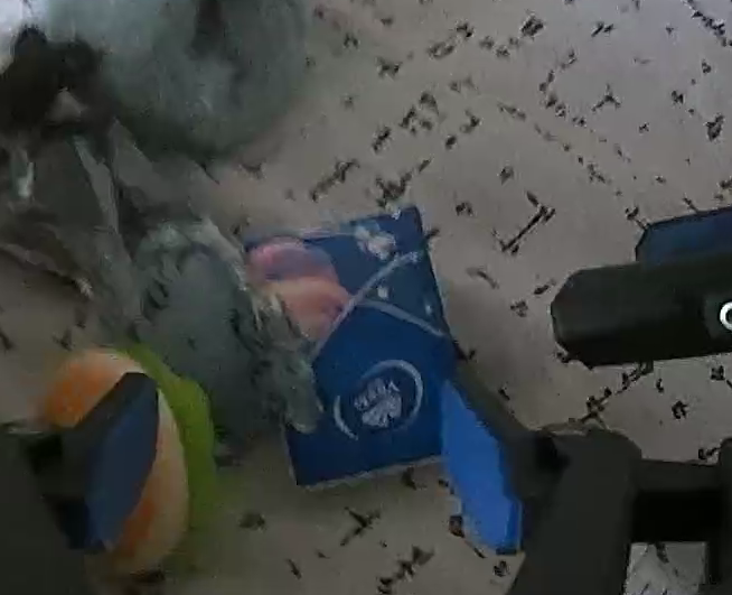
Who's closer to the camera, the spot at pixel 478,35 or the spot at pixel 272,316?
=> The spot at pixel 272,316.
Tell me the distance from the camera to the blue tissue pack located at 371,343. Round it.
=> 23cm.
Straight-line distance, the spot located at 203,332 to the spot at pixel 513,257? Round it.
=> 11cm.
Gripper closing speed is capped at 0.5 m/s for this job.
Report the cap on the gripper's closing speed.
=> 0.5 m/s
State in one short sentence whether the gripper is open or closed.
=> The gripper is open.
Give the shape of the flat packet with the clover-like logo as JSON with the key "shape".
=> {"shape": "rectangular"}
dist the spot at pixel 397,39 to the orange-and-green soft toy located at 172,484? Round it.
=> 20cm.
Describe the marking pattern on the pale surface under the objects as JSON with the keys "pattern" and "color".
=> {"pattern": "scattered small specks and broken lines", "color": "dark"}
